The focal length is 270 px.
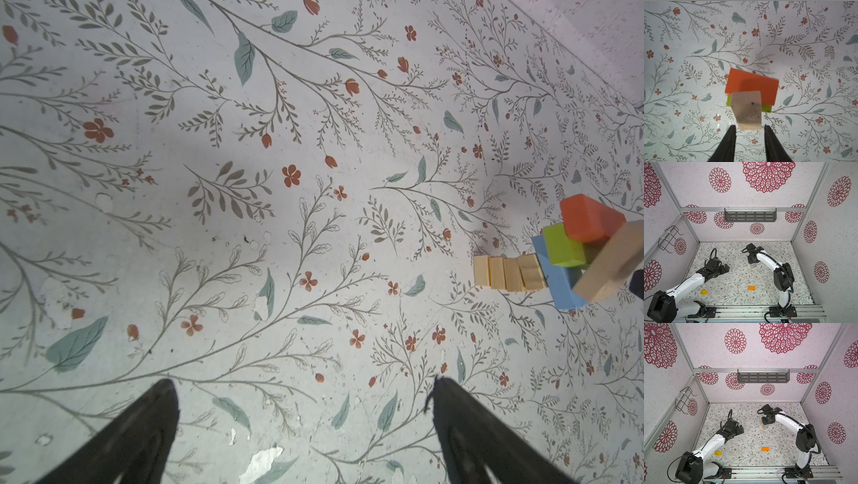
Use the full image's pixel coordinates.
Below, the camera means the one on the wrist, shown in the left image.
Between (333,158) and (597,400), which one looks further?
(597,400)

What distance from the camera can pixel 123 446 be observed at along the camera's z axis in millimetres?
68

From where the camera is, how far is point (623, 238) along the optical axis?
0.201 m

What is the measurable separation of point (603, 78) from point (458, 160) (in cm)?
44.2

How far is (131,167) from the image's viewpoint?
0.168 m

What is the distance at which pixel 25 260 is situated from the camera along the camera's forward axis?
0.141m

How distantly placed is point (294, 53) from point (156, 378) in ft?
0.818

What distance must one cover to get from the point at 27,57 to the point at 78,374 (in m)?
0.174

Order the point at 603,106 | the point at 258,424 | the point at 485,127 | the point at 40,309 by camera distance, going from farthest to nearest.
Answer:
the point at 603,106 → the point at 485,127 → the point at 258,424 → the point at 40,309

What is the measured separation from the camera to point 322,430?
20.7 centimetres

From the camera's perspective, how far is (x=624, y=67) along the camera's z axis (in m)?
0.526

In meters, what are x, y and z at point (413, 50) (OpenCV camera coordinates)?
(0.096, -0.190, 0.293)

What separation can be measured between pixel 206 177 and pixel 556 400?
0.449 meters

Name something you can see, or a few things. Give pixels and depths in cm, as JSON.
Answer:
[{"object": "lime green block", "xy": [564, 251], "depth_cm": 22.1}, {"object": "light blue block", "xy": [564, 293], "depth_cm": 23.3}]

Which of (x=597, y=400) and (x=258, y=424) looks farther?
(x=597, y=400)

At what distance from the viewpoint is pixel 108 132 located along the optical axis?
0.164 metres

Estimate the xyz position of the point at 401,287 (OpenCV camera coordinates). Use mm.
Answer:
(72, 39, 255)

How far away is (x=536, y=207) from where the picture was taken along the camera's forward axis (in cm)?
36.6
